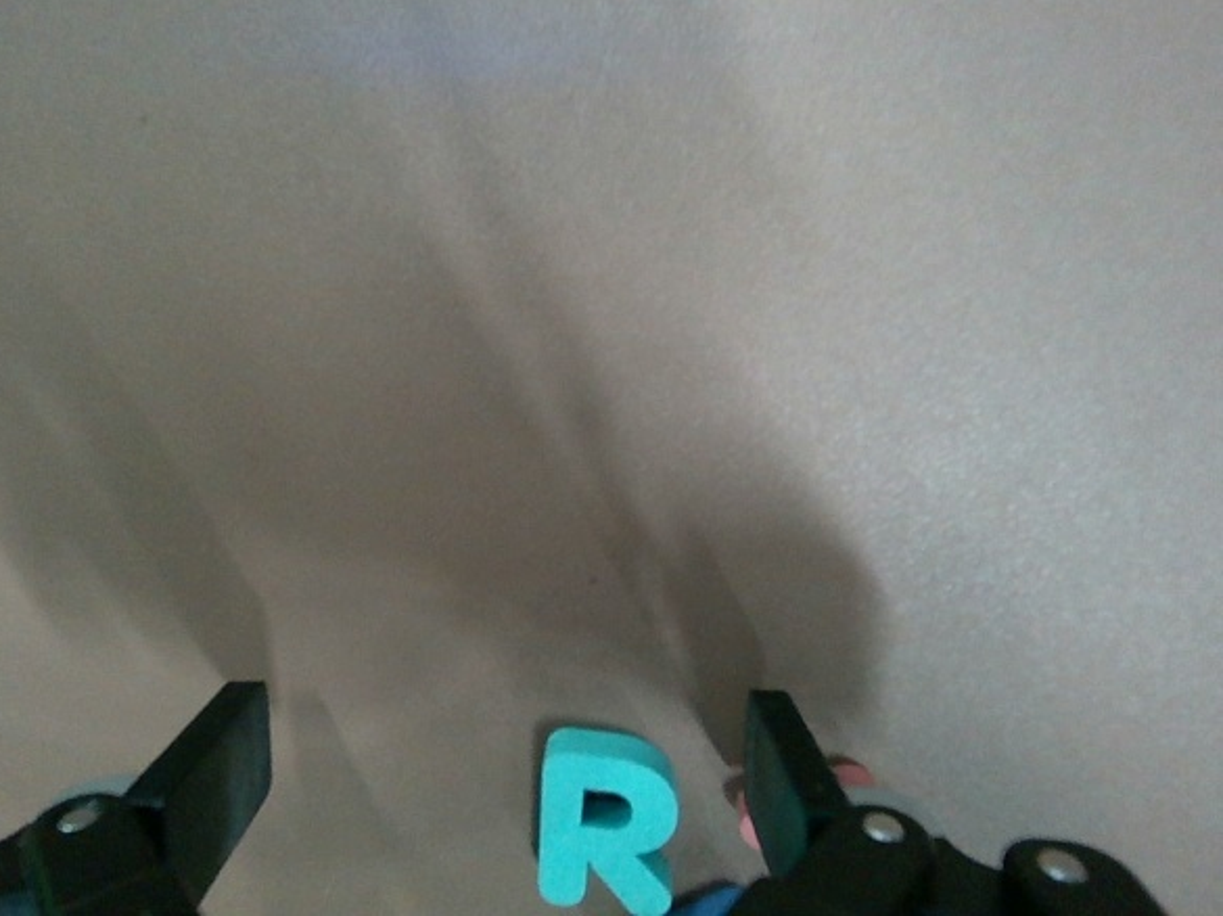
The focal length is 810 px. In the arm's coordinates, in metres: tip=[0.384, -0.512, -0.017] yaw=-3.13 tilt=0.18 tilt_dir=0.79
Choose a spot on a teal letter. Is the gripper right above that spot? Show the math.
Teal letter: at (607, 785)
Spot straight below the gripper: (509, 729)
Offset right in the image ≈ 0.021 m
Offset up in the image ≈ -0.001 m
Image right, in the arm's axes = (cos(yaw), sin(yaw)) = (cos(-3.13), sin(-3.13)) = (-1.000, -0.012)
Image up, in the arm's axes = (-sin(yaw), cos(yaw)) = (0.012, -1.000)
Move = offset right × image right + offset up × image up = 0.021 × (-1.000, -0.012) + (-0.001) × (0.012, -1.000) = (-0.021, 0.001) m
Goal = tip + move = (0.384, -0.512) + (-0.021, 0.001) = (0.363, -0.511) m
Length of the move = √((-0.021)² + 0.001²) = 0.021 m
Lined up (within 0.02 m)? 0.021 ≥ 0.02, so no
